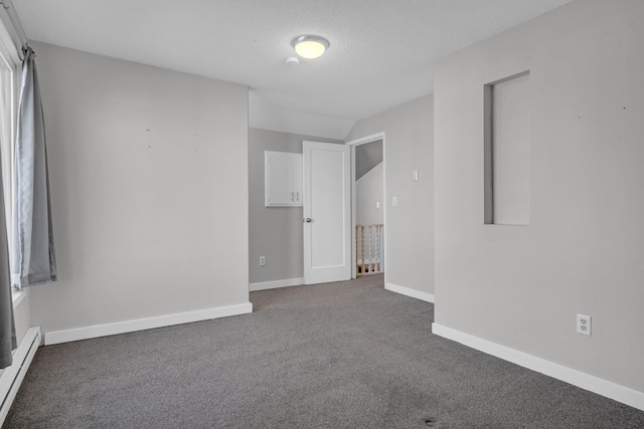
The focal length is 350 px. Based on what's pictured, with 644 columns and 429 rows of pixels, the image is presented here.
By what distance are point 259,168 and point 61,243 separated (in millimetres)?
2392

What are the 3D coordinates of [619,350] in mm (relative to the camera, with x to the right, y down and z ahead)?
(1633, 746, 1917)

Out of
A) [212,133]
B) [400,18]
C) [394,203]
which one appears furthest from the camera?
[394,203]

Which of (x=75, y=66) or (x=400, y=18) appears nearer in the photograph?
(x=400, y=18)

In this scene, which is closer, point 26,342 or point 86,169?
point 26,342

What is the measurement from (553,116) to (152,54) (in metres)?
3.04

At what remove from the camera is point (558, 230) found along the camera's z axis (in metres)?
2.18

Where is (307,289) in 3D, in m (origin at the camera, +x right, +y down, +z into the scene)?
(-0.19, 0.99, 4.59)

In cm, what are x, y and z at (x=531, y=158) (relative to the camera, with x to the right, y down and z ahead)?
(140, -38, 232)

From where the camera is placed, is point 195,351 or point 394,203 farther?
point 394,203

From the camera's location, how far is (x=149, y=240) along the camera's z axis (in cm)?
311

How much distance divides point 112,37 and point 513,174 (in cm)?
313

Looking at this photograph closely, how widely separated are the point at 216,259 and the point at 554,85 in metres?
3.06

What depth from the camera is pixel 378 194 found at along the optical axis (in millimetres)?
7078

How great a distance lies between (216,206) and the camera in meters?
3.44

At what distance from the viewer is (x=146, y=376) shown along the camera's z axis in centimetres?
221

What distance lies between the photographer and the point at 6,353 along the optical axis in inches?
59.4

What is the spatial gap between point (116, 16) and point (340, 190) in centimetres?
338

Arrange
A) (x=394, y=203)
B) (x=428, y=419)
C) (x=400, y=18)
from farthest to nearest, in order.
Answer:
1. (x=394, y=203)
2. (x=400, y=18)
3. (x=428, y=419)

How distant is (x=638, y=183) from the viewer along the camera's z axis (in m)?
1.84

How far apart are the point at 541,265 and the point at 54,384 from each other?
3130 millimetres

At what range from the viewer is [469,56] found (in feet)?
8.89

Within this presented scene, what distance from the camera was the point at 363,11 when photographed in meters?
2.25
